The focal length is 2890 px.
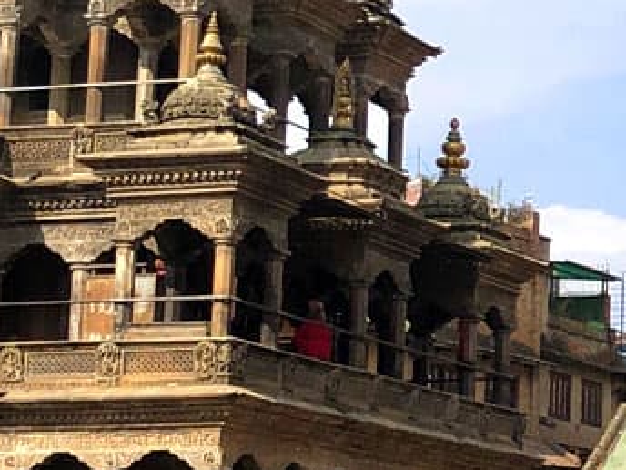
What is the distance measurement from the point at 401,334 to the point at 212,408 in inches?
251

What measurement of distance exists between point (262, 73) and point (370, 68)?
9.37 feet

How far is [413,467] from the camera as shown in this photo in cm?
4136

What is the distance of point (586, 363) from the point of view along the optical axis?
7578 cm

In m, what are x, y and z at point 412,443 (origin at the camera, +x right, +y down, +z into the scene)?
(1.39, 2.92, 40.86)

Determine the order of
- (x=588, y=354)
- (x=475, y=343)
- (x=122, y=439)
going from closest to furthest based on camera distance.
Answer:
(x=122, y=439) → (x=475, y=343) → (x=588, y=354)

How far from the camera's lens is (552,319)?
253 ft

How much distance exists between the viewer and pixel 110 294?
40650 millimetres

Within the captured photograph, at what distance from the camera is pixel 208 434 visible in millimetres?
36538

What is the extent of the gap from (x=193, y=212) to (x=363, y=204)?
3.38 m

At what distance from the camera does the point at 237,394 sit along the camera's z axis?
36.1 meters

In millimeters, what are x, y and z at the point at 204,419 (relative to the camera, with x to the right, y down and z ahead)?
(-1311, 2290, 36542)

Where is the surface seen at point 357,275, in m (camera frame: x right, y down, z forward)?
(0.64, 0.59, 41.74)

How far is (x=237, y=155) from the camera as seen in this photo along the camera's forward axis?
38.1 metres

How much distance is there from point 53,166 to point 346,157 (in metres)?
4.08

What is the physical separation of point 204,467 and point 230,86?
565cm

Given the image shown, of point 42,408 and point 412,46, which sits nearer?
point 42,408

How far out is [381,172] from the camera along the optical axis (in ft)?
138

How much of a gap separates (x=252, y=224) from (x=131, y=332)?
2.10 meters

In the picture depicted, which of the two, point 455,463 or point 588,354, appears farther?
point 588,354

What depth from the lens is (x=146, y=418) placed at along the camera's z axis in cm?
3691

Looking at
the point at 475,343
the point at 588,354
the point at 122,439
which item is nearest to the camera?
the point at 122,439

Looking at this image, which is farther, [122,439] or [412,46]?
[412,46]
